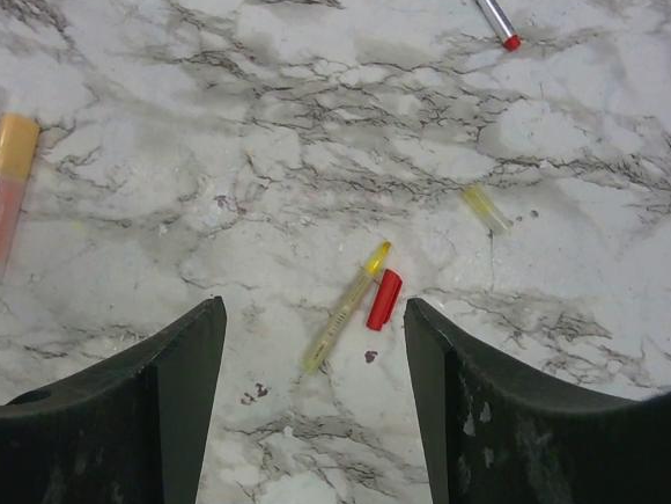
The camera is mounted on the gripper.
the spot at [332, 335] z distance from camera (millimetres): 309
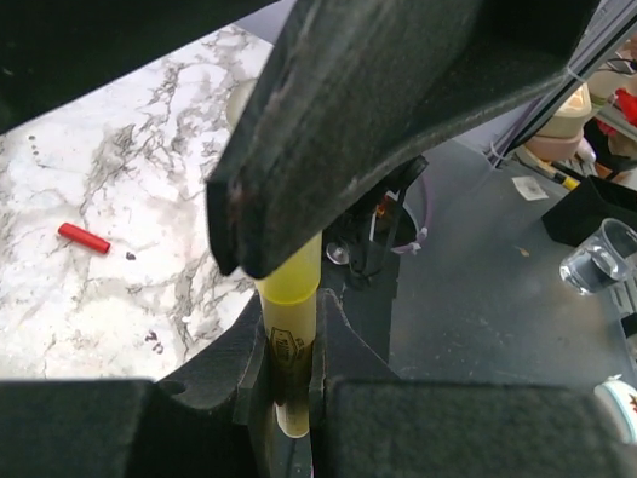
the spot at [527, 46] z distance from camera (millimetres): 90
